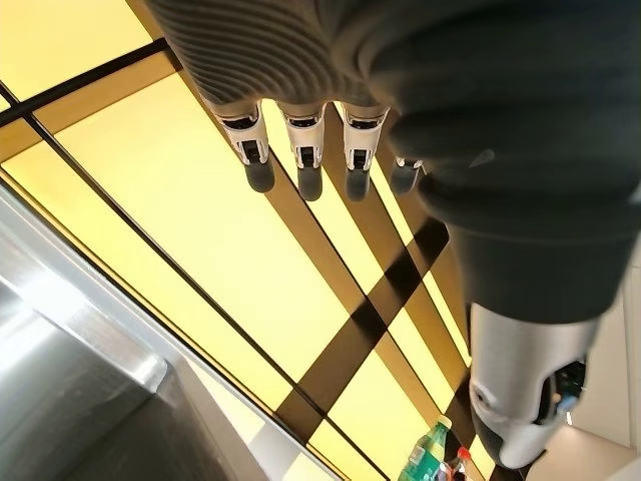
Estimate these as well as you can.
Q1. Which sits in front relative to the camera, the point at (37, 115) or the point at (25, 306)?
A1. The point at (25, 306).

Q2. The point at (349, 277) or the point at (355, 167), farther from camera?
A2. The point at (349, 277).

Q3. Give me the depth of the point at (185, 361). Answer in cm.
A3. Approximately 37.2 centimetres.

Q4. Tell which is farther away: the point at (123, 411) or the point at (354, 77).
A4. The point at (123, 411).

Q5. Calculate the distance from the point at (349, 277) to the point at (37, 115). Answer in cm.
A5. Approximately 58.1 centimetres.

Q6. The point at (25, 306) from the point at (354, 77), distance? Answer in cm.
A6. Approximately 35.8 centimetres.

